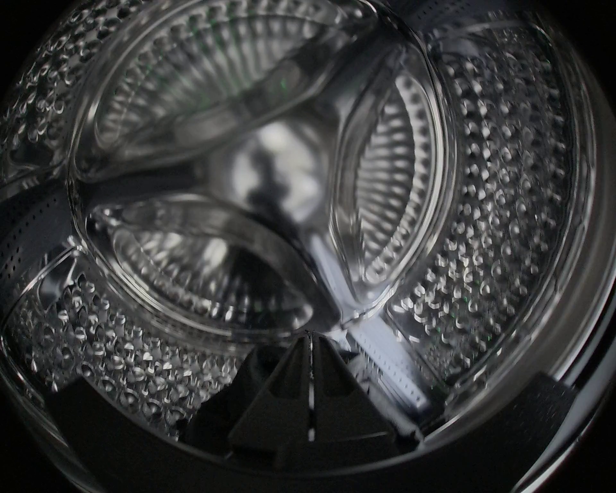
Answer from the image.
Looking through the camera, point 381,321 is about 251mm away.
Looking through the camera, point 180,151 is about 103mm away.
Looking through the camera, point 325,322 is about 237mm away.
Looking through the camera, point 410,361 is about 176mm away.
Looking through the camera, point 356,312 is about 251mm away.
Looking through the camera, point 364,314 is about 263mm away.
